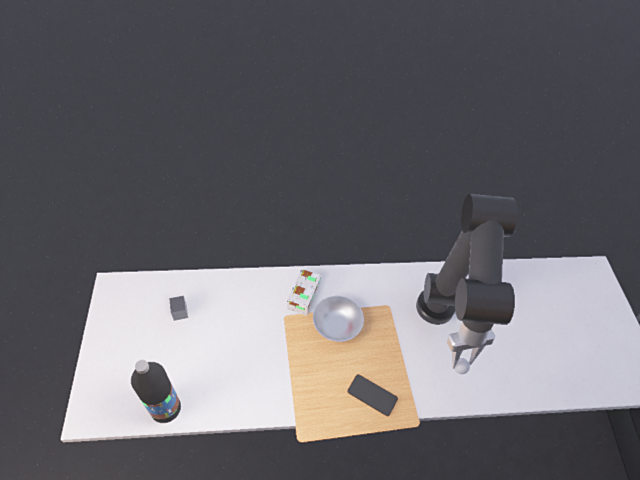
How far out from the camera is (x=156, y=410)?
1.366 m

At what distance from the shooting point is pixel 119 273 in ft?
5.728

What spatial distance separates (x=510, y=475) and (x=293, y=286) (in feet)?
4.608

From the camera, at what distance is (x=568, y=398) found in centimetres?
156.3

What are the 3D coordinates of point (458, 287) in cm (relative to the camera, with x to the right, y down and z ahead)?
(32.5, 11.1, 119.8)

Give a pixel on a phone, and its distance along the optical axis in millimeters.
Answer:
[372,395], 1526 millimeters

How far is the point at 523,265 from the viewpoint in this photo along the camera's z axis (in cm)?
185.5

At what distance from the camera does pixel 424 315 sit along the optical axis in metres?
1.677

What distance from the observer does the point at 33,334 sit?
2.529 metres

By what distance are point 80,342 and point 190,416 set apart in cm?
132.0

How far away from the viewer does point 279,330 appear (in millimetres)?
1649

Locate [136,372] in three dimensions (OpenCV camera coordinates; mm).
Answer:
(-450, 325, 1253)

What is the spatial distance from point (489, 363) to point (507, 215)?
61.9 centimetres

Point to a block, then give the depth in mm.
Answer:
(178, 308), 1616 mm

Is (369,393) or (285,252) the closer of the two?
(369,393)

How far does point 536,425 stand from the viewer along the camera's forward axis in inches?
94.05

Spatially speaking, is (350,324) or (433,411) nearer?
(433,411)

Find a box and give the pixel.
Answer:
[304,292]

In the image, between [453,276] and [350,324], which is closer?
[453,276]

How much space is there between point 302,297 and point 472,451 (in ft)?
4.108

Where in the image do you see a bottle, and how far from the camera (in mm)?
(155, 391), 1276 mm
